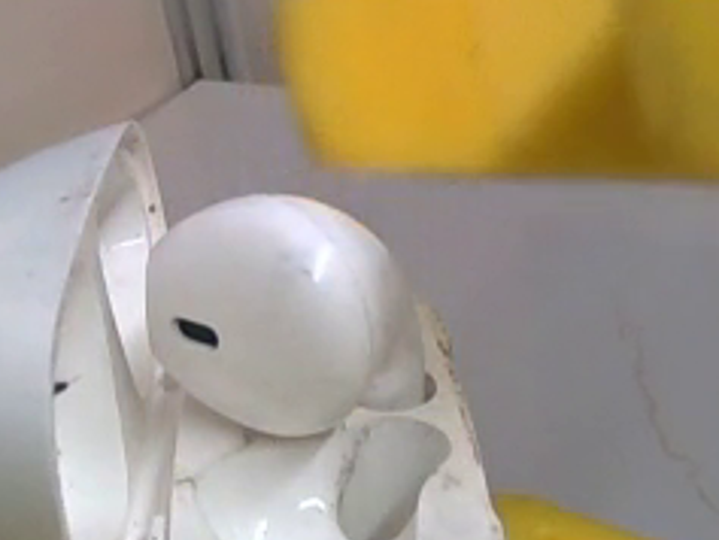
If the lid were pushed straight away from the earbud at (286, 323), which way would it move from the camera's view, left or right?
left
After a left-right flip of the image, is the lid to the right or left of the earbud at (286, 323)?
right
